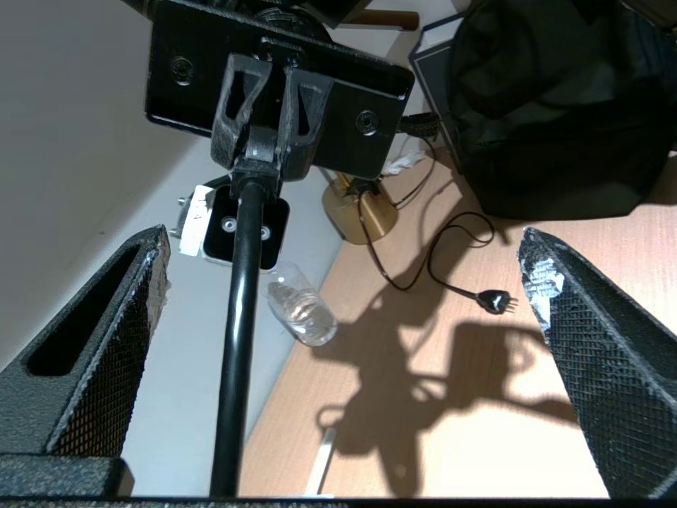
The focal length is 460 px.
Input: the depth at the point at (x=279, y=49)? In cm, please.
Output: 19.2 cm
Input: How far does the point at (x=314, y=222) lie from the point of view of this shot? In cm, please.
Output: 81.5 cm
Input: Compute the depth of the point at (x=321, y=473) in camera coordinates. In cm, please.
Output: 59.6 cm
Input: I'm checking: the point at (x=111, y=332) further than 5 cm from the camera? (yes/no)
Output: yes
